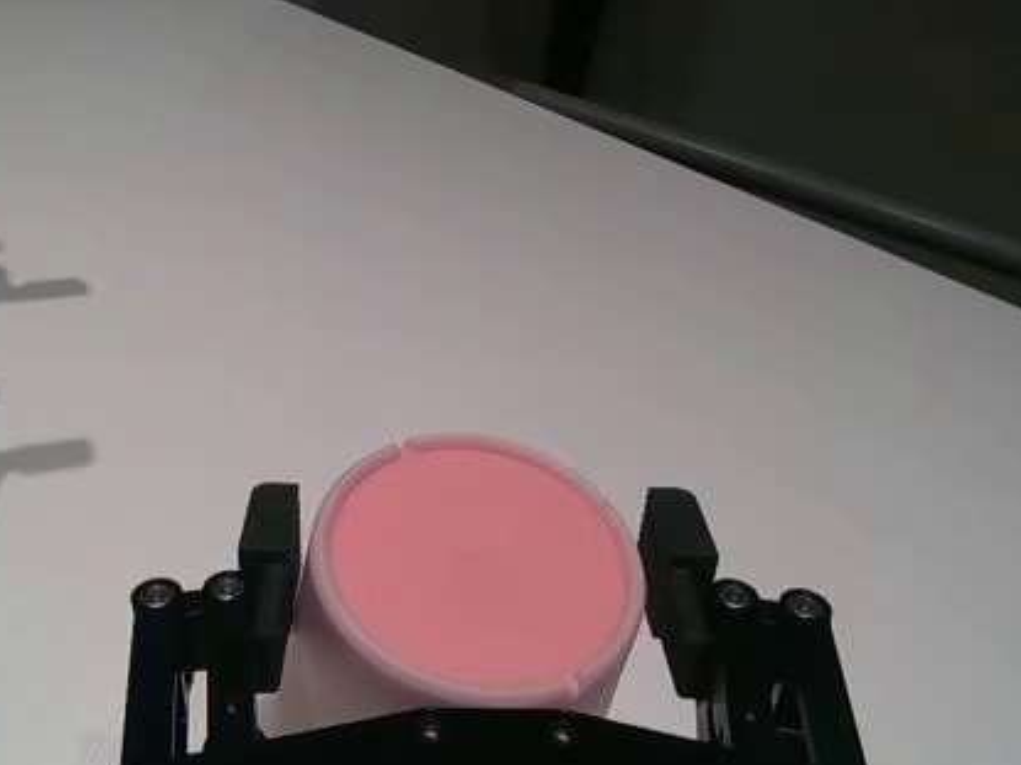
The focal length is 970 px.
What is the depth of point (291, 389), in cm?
30.4
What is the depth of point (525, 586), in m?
0.15
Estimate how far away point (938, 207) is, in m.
0.81
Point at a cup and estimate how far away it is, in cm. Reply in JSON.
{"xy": [476, 586], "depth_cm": 14.8}
